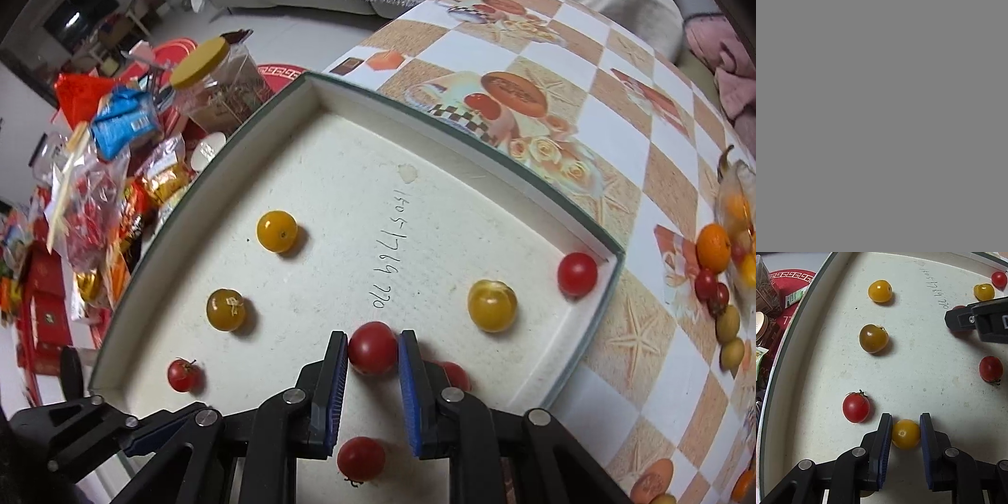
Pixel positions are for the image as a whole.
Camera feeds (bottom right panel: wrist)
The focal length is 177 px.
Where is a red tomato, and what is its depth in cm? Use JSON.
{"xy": [856, 407], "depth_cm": 11.4}
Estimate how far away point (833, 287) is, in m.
0.161
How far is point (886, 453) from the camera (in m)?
0.086
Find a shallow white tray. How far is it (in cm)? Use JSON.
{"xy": [809, 337], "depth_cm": 14.0}
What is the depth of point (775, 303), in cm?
33.3
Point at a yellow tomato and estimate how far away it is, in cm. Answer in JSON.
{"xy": [905, 433], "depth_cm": 11.0}
